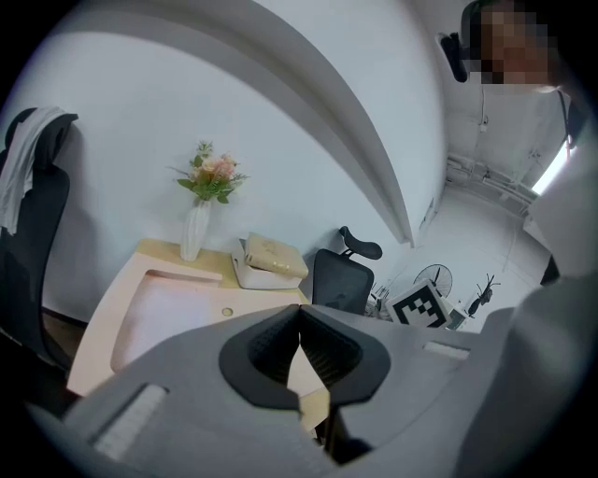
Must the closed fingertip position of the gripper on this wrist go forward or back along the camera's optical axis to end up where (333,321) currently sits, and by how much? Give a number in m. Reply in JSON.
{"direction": "back", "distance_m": 0.031}

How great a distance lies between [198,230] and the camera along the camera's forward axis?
1.203 feet

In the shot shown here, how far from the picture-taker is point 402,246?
223.1 centimetres

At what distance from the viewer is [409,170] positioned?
80.6cm

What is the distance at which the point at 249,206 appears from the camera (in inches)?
20.88

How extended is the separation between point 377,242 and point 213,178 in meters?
1.549

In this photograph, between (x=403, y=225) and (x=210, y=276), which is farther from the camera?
(x=403, y=225)

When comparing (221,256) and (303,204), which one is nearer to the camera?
(221,256)

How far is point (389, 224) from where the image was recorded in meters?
1.398

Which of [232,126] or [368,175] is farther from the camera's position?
[368,175]

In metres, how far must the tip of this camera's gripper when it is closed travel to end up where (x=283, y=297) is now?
0.433

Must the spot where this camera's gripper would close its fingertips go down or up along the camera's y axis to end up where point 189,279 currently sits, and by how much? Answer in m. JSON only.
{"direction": "down", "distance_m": 0.062}

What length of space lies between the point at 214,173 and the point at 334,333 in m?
0.380

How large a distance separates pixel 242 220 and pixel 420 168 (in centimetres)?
146.4

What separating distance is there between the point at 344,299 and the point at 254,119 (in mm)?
1017

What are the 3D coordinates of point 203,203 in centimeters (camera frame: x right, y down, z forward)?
(-27.8, -9.8, 35.1)

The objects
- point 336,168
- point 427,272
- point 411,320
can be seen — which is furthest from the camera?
point 427,272

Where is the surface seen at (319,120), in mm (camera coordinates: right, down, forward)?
(79, -491, 491)

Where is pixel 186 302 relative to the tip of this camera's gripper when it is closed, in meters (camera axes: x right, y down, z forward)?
(-0.290, 0.110, 0.164)

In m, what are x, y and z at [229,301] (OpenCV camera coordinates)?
(-0.204, 0.184, 0.359)

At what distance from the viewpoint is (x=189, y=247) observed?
1.221 ft

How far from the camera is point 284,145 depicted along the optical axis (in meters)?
0.480

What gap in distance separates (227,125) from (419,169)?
54.43 inches

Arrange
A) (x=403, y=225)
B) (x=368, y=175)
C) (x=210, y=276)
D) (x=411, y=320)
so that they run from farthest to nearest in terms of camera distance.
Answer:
(x=403, y=225) → (x=368, y=175) → (x=210, y=276) → (x=411, y=320)

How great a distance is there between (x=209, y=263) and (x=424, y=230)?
331.8cm

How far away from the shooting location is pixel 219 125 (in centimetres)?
33.6

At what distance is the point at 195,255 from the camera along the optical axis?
1.329ft
